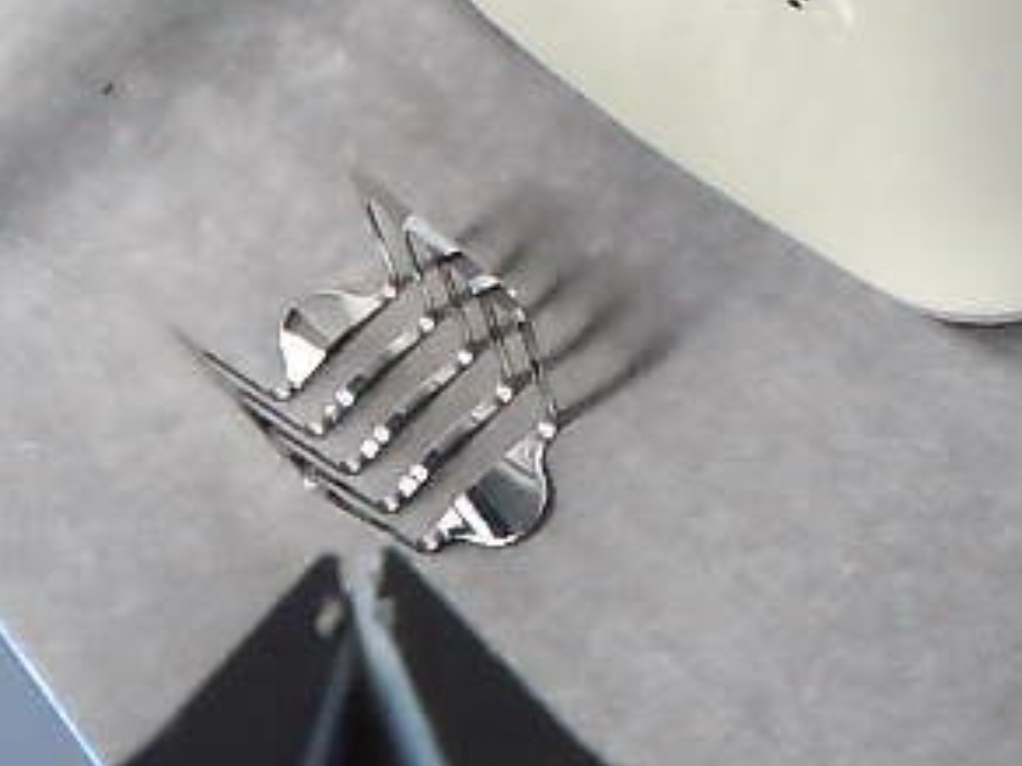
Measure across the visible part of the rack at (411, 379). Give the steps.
Actual size ≈ 8.7 cm
Edges: (317, 484), (523, 290)
Size in the image = sqrt((523 - 317)^2 + (484 - 290)^2) = 283 px
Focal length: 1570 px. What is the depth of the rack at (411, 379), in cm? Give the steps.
Distance = focal length * actual size / size in the image = 1570 * 8.7 / 283 = 48.3 cm
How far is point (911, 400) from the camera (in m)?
0.422
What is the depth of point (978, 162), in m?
0.345
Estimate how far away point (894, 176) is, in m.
0.360
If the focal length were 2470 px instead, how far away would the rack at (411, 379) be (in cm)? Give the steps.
Distance = focal length * actual size / size in the image = 2470 * 8.7 / 283 = 75.9 cm
